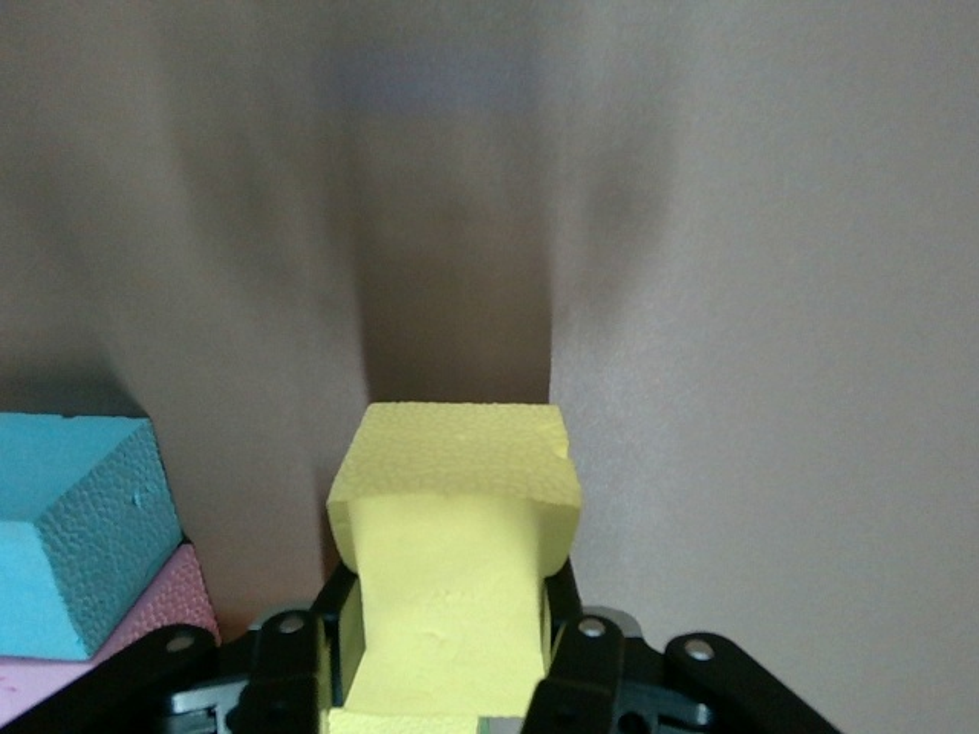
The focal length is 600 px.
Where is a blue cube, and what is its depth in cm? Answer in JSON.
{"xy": [75, 522], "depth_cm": 18.6}
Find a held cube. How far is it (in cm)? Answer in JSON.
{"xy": [456, 528], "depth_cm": 13.2}
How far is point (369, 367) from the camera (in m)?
0.205
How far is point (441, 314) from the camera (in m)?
0.194
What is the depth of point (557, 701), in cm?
8.9
